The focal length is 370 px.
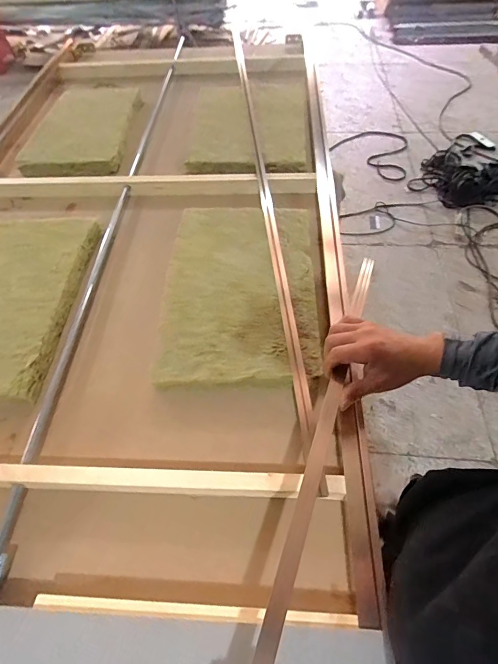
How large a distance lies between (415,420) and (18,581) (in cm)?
153.0

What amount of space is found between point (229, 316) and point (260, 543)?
376 millimetres

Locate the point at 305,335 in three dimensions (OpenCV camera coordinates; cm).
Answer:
(10.2, 0.6, 66.8)

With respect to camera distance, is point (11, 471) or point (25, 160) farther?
point (25, 160)

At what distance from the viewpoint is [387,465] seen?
1.505 m

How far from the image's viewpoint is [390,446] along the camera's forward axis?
5.092 feet

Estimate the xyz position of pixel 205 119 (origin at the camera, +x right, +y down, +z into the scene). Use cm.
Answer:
(-13.5, -65.7, 115.3)

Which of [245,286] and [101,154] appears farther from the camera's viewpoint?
[101,154]

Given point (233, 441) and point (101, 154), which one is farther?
point (101, 154)

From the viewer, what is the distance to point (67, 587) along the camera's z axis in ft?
1.689

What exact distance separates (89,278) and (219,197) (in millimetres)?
402

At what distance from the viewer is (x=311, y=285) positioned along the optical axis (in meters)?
0.731

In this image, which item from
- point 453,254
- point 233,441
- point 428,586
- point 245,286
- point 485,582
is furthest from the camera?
point 453,254

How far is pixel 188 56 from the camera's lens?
1.620 m

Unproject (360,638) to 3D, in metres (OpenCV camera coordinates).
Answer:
(0.129, 0.353, 0.429)

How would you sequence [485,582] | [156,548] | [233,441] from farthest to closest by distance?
[233,441] > [156,548] > [485,582]

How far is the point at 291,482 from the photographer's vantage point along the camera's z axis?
0.530 m

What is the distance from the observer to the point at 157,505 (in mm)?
576

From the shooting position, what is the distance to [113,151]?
3.583 feet

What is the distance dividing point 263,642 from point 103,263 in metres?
0.800

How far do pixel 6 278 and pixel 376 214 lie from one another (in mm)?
2377

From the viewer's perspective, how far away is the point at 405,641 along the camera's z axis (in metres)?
0.381

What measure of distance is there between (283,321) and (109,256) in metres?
0.492
